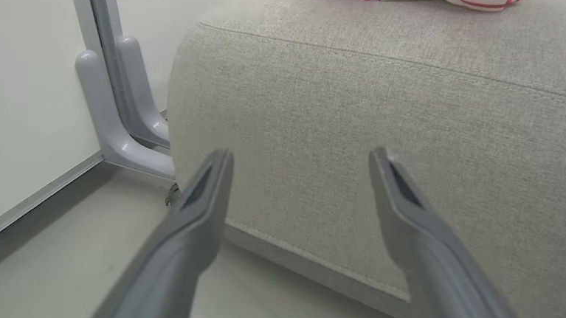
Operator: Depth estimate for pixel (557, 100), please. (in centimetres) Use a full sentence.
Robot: The estimated depth of pixel (557, 100) from the camera is 22 centimetres.
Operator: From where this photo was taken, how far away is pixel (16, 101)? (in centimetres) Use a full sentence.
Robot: From where the picture was taken, pixel (16, 101) is about 48 centimetres away.
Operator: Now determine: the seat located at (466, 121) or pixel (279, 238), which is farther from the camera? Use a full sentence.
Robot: Of the seat located at (466, 121) and pixel (279, 238), the more remote from the camera is pixel (279, 238).
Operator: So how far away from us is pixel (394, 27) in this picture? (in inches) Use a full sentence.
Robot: The distance from the camera to pixel (394, 27) is 11 inches.
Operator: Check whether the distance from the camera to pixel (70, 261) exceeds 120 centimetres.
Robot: No.
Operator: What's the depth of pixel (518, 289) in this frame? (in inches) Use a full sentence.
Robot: From the lens, pixel (518, 289) is about 11 inches away.
